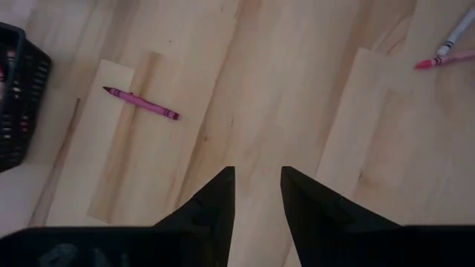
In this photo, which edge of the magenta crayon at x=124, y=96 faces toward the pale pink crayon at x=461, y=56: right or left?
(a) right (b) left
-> a
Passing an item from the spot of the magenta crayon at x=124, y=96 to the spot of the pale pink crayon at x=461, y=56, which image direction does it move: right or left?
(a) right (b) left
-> a
